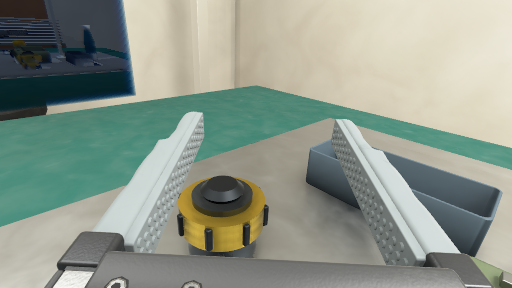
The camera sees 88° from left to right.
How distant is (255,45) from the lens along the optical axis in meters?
2.04

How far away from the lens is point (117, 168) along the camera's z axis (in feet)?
1.37

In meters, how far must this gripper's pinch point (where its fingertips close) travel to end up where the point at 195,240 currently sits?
0.12

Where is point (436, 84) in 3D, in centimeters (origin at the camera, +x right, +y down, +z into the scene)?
(85.1, -28.0, 125.7)

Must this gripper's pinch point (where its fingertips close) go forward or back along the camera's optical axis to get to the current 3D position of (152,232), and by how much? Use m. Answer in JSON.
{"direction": "back", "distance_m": 0.079}

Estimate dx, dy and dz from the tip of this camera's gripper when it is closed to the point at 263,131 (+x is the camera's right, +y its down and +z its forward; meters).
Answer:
(0.009, -0.018, 0.431)

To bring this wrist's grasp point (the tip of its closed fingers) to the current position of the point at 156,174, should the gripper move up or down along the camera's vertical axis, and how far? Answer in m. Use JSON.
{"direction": "down", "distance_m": 0.022}

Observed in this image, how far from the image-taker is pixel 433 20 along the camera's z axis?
1.21 m

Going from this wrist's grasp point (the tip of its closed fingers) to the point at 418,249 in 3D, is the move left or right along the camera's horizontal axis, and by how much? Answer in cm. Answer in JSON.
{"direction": "right", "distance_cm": 4.0}

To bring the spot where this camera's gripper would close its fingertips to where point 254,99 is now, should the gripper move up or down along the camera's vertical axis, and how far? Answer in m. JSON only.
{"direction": "up", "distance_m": 0.135}

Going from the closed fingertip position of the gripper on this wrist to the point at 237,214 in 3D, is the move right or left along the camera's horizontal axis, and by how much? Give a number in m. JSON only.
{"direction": "left", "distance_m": 0.024}

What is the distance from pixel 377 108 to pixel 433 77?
0.30 m

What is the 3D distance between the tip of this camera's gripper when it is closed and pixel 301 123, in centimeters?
50.7

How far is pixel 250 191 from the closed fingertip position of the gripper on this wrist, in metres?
0.10

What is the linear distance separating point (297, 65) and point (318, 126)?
129.1 cm

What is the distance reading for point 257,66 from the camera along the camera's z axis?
207.7 centimetres

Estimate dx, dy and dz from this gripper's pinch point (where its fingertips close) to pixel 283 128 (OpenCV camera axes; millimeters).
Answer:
(57, -26, 455)

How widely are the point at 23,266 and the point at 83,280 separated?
0.25 metres

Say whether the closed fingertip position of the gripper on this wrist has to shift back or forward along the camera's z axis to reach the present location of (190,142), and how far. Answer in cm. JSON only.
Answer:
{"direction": "back", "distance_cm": 3.1}

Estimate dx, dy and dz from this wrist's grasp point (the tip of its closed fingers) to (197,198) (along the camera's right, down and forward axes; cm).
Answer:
(-6.0, 5.8, 6.9)
